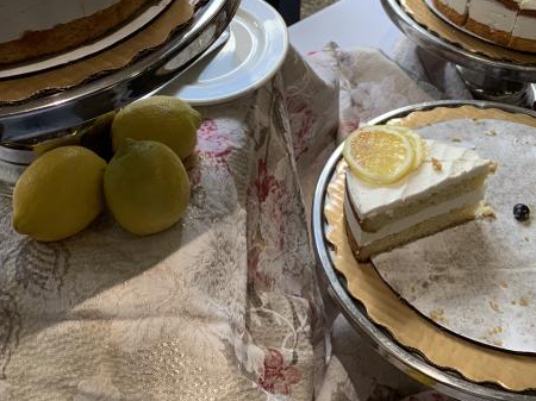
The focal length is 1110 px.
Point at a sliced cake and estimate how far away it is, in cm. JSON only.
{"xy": [407, 188], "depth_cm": 86.8}
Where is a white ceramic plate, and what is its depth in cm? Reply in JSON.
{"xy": [237, 57], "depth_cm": 96.9}
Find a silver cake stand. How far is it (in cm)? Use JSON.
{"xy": [486, 389], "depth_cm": 80.6}
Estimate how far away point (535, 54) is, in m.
1.024
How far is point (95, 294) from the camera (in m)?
0.769
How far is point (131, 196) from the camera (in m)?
0.772
